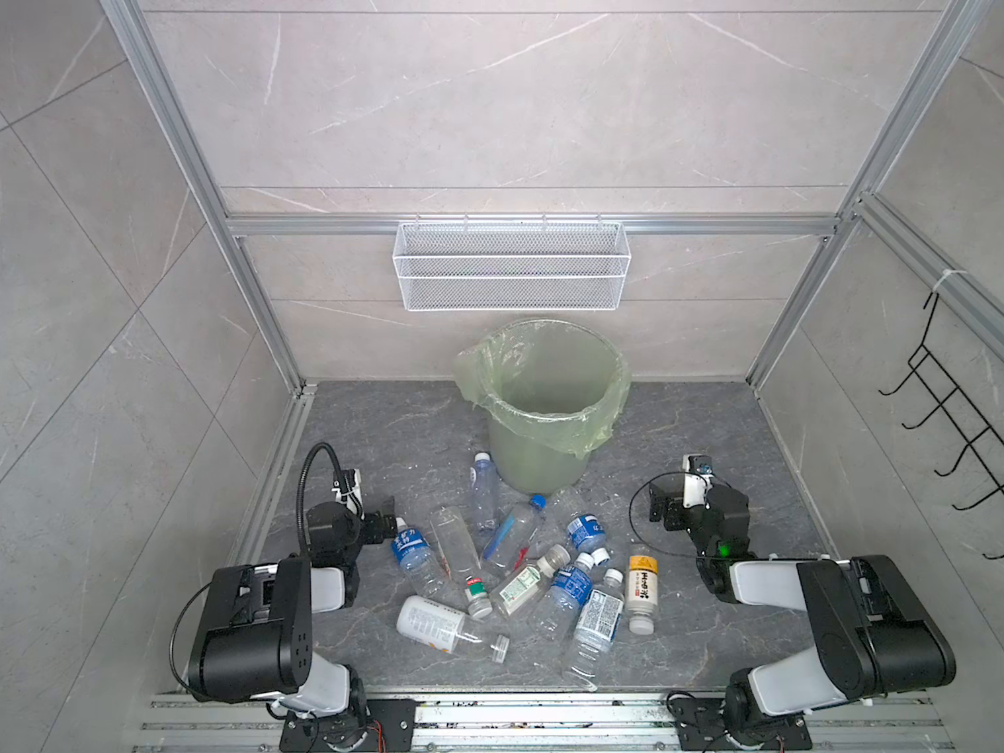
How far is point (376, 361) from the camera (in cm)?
122.4
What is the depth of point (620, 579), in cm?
86.6
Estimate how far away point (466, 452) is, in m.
1.092
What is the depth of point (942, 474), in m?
0.731
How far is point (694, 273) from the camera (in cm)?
103.5
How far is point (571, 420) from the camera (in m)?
0.785
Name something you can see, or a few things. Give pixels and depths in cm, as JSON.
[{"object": "white wire mesh shelf", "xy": [507, 272], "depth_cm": 95.3}, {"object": "clear bottle blue cap", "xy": [516, 526], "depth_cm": 95.7}, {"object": "grey mesh waste bin", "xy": [532, 464], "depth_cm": 87.2}, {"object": "green plastic bin liner", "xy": [558, 380], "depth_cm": 104.5}, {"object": "black wire hook rack", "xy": [945, 395], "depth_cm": 73.9}, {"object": "purple Ganten water bottle", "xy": [484, 481], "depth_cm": 102.8}]
